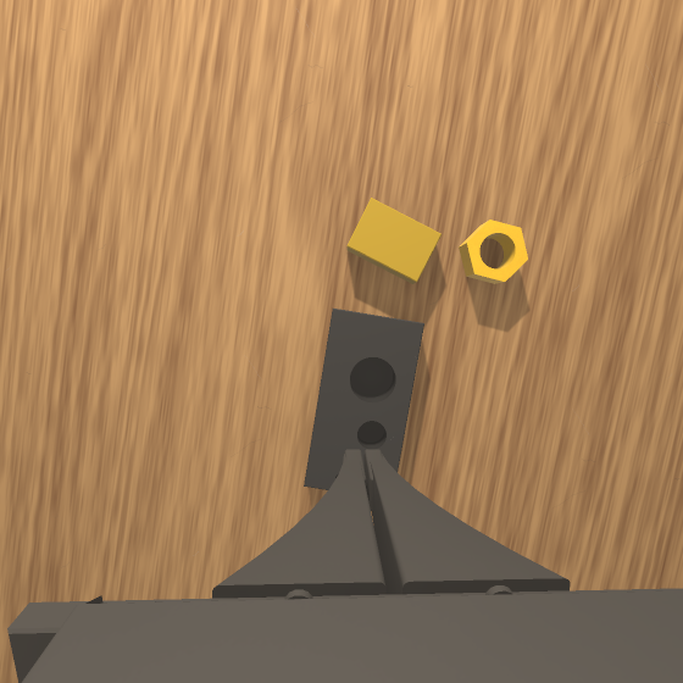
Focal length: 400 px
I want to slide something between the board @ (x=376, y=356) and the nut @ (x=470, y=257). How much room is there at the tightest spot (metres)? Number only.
0.033
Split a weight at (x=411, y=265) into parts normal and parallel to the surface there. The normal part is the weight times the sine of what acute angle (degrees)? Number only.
90
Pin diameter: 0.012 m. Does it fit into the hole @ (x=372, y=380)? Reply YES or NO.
YES
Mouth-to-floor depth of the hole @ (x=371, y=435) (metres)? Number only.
0.010
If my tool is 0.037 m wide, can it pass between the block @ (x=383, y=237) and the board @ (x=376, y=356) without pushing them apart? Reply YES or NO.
NO
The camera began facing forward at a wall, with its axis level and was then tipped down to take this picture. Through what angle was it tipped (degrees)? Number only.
86
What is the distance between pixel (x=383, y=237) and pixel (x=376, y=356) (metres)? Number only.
0.055
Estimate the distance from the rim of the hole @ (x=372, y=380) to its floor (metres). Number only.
0.012
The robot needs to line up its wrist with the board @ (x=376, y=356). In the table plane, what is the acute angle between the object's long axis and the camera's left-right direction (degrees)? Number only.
81
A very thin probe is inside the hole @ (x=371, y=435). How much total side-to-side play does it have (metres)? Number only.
0.014
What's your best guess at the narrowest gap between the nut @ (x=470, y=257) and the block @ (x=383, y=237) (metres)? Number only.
0.012
